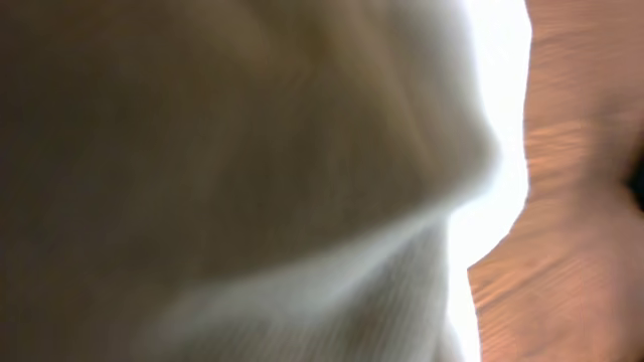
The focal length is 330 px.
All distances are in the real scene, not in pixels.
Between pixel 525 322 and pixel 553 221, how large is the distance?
0.136 metres

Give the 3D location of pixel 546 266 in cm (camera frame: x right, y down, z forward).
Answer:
(29.1, 11.1, 42.3)

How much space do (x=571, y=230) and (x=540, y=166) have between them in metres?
0.101

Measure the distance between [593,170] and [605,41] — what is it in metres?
0.181

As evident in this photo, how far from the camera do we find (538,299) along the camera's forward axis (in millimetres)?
420

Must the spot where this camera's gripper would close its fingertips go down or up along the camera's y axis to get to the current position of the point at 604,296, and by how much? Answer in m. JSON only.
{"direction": "down", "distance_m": 0.126}

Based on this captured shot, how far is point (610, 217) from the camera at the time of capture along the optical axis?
1.493 ft

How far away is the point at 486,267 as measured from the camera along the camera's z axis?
0.397 meters

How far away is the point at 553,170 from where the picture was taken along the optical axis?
42.6 cm

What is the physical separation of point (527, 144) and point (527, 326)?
23.4cm

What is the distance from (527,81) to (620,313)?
0.357 metres

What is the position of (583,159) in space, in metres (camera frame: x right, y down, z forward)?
(0.353, -0.031, 0.441)

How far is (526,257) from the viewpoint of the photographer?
414 millimetres

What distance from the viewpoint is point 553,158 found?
1.398 feet

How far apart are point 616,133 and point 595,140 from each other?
0.137 feet

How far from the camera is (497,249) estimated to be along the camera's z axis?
0.402m

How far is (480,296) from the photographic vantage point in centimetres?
39.5

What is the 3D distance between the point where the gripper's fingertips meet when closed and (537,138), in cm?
43.5

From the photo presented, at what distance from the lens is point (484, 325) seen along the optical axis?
15.60 inches

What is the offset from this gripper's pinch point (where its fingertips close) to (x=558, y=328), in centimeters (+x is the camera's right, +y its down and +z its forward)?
(31.3, 16.1, 33.4)

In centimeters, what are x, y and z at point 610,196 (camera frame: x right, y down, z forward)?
(40.3, 2.1, 45.5)
